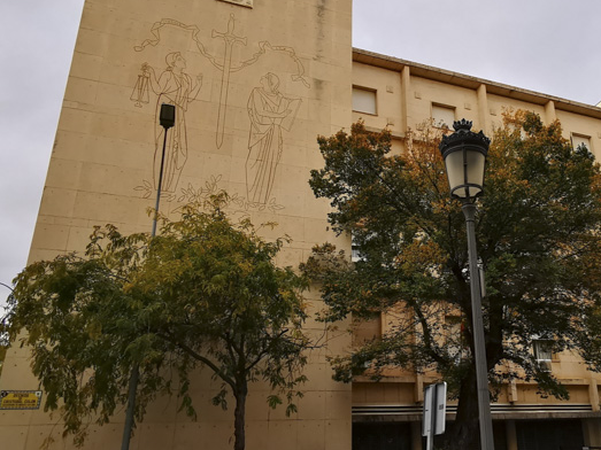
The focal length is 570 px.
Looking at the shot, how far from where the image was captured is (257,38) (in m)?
23.5

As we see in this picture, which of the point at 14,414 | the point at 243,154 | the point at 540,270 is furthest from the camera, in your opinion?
the point at 243,154

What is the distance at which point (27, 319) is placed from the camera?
48.0ft

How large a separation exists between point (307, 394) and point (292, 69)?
12568 millimetres

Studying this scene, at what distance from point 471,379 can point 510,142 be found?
6781 millimetres

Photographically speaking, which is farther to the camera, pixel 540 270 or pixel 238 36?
pixel 238 36

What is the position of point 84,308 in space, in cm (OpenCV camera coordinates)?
(-482, 194, 1446)

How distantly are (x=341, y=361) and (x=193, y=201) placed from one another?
24.3ft

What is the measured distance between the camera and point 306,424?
18322 millimetres

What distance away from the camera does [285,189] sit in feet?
69.7

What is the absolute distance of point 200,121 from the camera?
21608mm

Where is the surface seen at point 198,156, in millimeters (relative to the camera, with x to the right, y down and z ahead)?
(-3375, -2365, 21069)

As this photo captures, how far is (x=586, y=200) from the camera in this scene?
1436 cm

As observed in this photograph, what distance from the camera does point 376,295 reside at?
1525 cm

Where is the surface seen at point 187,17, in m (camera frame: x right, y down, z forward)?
(-4.06, -7.86, 23.18)

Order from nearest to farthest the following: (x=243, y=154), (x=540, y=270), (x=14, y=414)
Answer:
(x=540, y=270)
(x=14, y=414)
(x=243, y=154)

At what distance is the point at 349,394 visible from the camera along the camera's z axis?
18.8m

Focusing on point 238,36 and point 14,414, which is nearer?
point 14,414

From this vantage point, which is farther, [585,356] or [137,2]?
[137,2]

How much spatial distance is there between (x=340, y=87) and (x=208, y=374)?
1227 centimetres

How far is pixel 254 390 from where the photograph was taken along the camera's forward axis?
18.2m

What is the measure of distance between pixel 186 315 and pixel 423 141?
27.2 ft

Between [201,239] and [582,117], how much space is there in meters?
25.4
